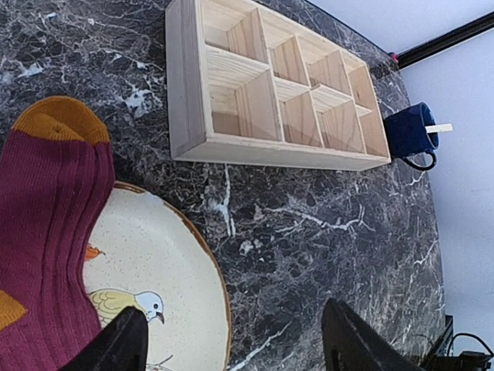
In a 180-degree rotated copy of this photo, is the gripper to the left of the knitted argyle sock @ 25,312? yes
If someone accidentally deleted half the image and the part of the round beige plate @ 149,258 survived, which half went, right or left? right
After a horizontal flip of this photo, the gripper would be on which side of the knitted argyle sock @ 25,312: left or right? left
